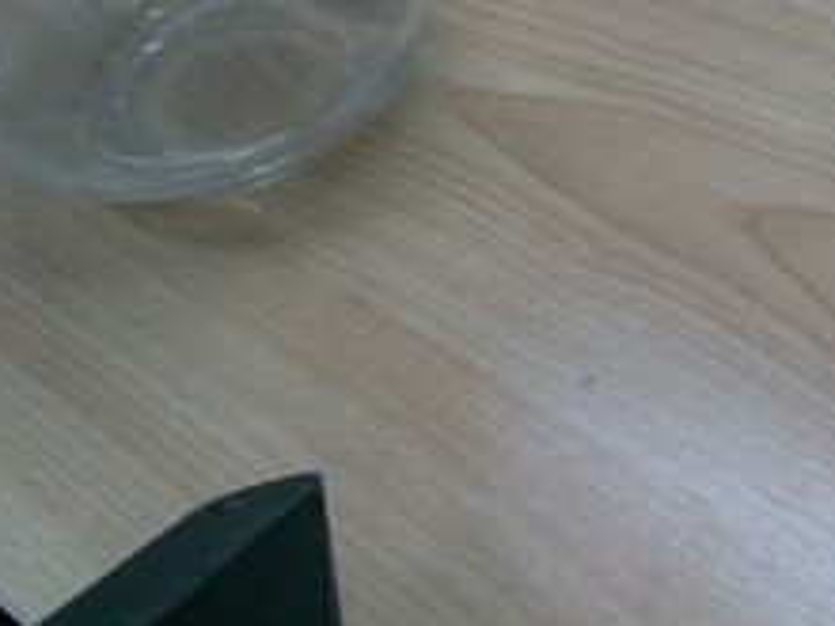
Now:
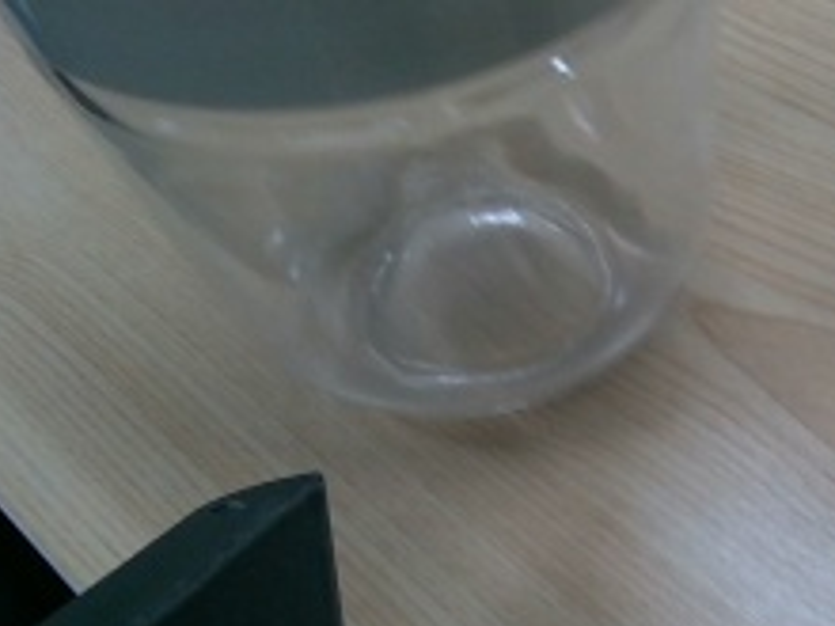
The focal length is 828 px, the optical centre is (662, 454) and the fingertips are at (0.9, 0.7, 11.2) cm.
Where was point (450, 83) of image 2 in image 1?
out of view
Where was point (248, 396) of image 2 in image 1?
out of view
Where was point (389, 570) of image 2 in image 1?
[128, 369]
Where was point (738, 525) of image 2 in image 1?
[491, 292]
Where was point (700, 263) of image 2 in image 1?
[457, 51]
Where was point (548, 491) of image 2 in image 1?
[296, 279]
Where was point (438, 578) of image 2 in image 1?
[180, 371]
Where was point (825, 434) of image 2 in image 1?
[583, 199]
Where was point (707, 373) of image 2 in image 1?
[464, 155]
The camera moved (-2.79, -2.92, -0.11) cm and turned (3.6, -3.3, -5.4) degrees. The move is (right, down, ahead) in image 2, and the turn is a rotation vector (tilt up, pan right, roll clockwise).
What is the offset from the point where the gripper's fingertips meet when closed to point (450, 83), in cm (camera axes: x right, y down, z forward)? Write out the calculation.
Same point in image 1: out of view, so can't triangulate
Depth ≈ 11.5 cm
Right of the camera = (x - centre x) * depth / focal length = (450 - 662) * 11.5 / 828 = -2.9 cm
Down from the camera = (y - centre y) * depth / focal length = (83 - 454) * 11.5 / 828 = -5.2 cm
From the fingertips = (right, down, depth) - fingertips = (-2.9, -5.2, 11.5) - (0.9, 0.7, 11.2) = (-3.8, -5.9, 0.3) cm
Would closing now pinch that exact spot? no
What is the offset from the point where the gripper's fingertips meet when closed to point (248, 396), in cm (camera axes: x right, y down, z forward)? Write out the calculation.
Same point in image 1: out of view, so can't triangulate
Depth ≈ 14.1 cm
Right of the camera = (x - centre x) * depth / focal length = (248 - 662) * 14.1 / 828 = -7.0 cm
Down from the camera = (y - centre y) * depth / focal length = (396 - 454) * 14.1 / 828 = -1.0 cm
From the fingertips = (right, down, depth) - fingertips = (-7.0, -1.0, 14.1) - (0.9, 0.7, 11.2) = (-7.9, -1.7, 2.9) cm
Would closing now pinch that exact spot? no
